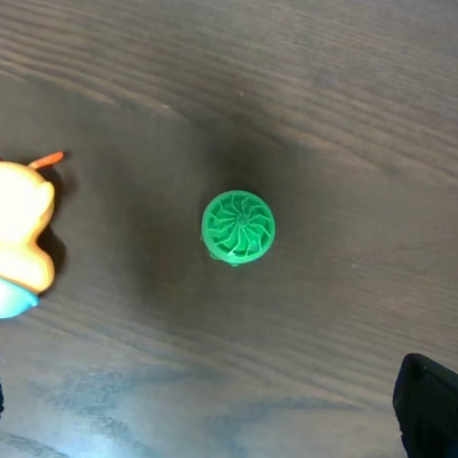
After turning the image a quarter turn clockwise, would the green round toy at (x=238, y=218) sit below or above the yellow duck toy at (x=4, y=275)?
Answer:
Below
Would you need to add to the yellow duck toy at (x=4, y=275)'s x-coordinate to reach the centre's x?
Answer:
Yes
